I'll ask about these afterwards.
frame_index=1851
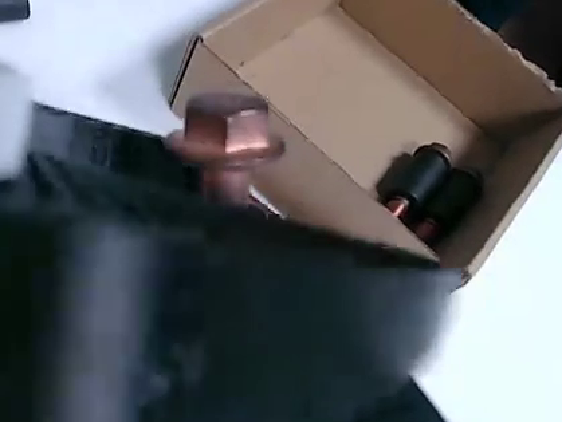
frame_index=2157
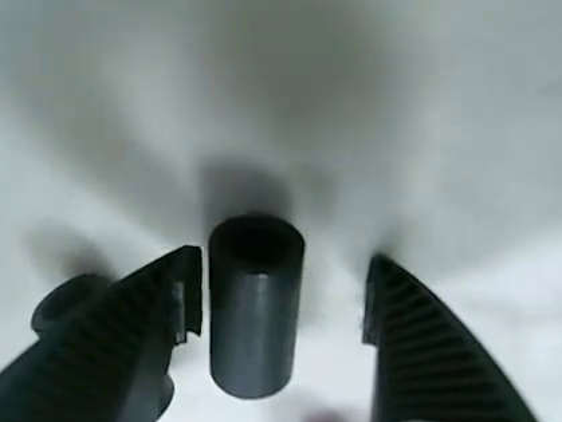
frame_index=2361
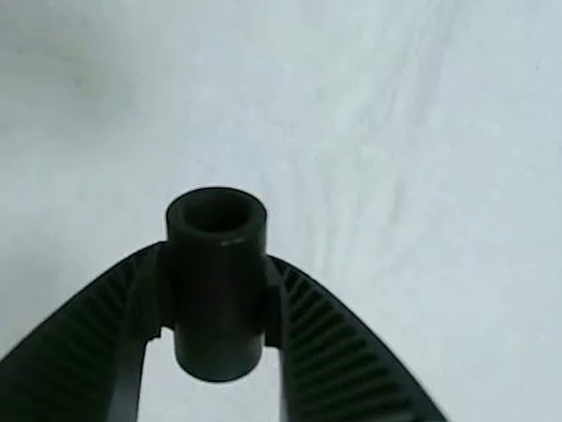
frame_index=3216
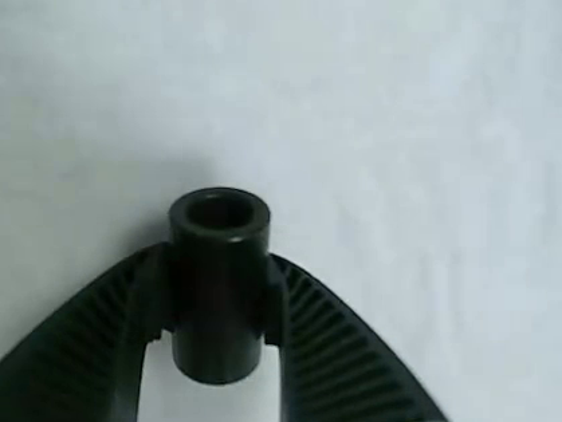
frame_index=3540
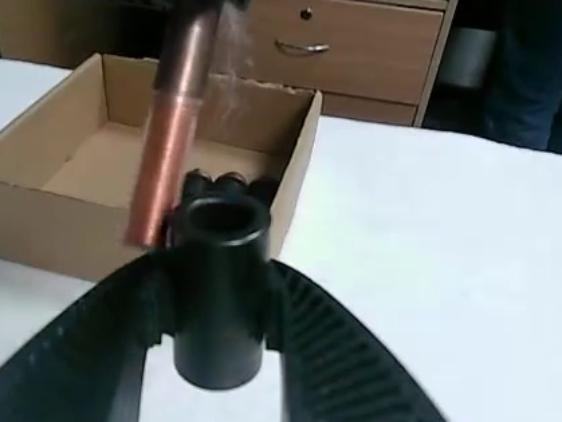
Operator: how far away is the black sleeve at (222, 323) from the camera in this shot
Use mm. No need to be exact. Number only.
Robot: 121
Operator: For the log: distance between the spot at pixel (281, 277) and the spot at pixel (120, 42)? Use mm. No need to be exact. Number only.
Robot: 1609
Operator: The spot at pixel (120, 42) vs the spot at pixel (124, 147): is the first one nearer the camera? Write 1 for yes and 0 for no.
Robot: 0
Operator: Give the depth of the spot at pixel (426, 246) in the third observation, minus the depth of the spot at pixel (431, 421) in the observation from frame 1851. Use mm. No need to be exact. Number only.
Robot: 100
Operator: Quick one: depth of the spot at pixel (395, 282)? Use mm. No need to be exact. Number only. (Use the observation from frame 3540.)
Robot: 319
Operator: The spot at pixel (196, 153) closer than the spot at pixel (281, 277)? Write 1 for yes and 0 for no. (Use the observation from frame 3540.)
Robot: 0
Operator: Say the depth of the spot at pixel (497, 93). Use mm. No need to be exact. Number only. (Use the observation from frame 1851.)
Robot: 358
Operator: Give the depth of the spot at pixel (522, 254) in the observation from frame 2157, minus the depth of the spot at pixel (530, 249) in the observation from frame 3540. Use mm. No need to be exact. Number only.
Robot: -229
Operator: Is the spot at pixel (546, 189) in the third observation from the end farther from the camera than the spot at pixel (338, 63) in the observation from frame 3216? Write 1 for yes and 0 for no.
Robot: 1
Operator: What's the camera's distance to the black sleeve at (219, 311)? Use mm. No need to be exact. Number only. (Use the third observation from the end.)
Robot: 122
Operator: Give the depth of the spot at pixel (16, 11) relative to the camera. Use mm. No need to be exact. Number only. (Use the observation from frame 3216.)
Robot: 114
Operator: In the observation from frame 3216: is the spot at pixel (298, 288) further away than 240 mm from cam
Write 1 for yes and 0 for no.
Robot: 0
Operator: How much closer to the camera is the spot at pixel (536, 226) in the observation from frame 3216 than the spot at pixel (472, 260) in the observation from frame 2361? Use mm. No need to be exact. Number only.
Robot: 77
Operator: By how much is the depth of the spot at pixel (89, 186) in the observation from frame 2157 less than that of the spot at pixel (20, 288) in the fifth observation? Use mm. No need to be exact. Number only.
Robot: 157
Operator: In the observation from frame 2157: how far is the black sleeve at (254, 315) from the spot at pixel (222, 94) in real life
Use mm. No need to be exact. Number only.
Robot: 44
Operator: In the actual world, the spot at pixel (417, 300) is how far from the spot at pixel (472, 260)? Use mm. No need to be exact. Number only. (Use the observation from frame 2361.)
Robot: 23
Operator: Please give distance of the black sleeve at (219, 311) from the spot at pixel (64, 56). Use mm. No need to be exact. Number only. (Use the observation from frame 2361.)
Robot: 99
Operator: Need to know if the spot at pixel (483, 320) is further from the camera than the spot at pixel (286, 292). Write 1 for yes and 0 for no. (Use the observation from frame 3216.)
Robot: 1
